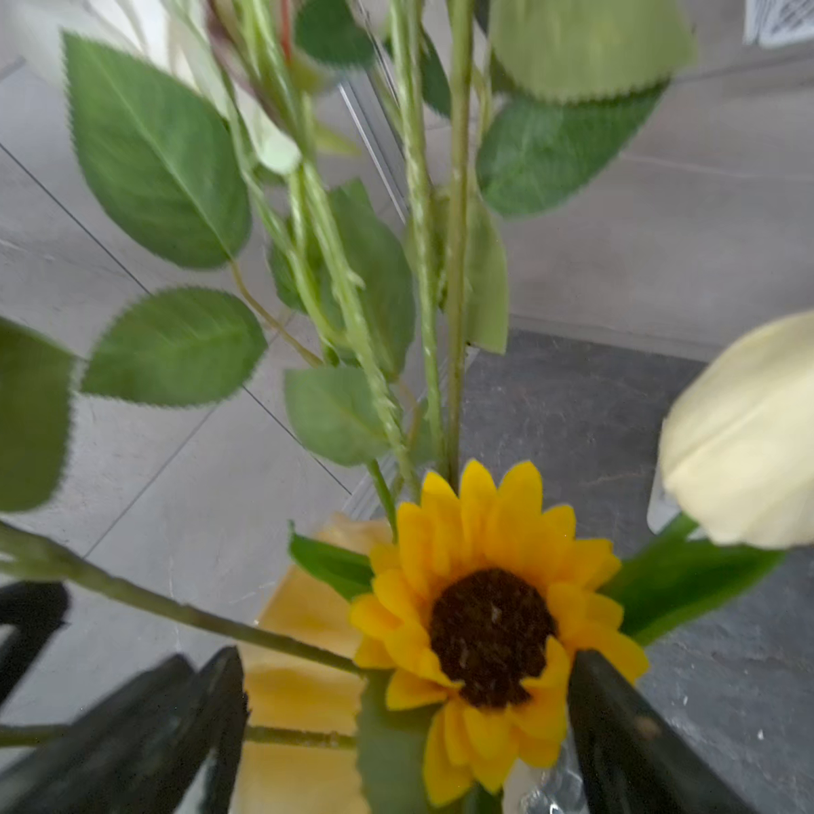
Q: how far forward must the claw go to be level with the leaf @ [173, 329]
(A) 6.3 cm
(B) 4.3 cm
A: (A) 6.3 cm
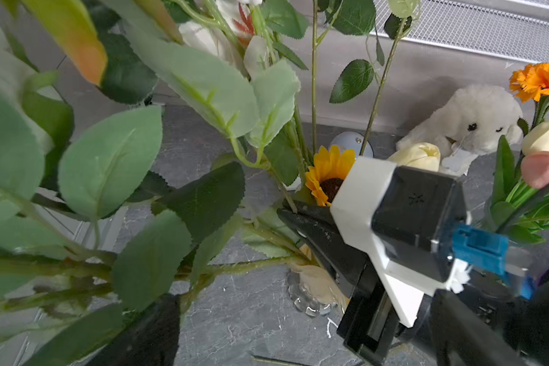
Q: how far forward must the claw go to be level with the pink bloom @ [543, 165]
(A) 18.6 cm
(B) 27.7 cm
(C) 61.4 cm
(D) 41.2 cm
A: (A) 18.6 cm
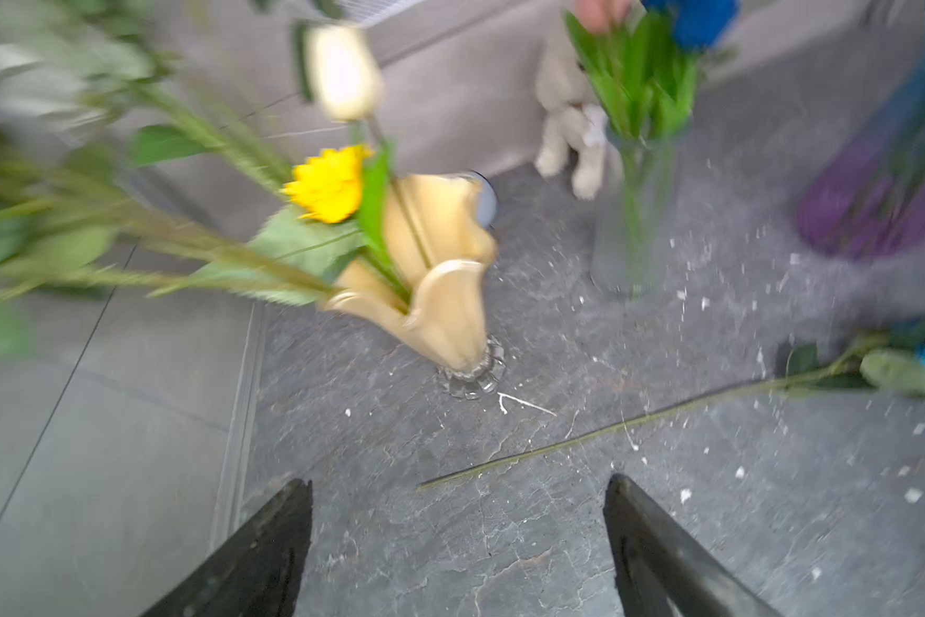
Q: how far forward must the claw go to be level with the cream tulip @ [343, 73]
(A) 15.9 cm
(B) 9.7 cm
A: (A) 15.9 cm
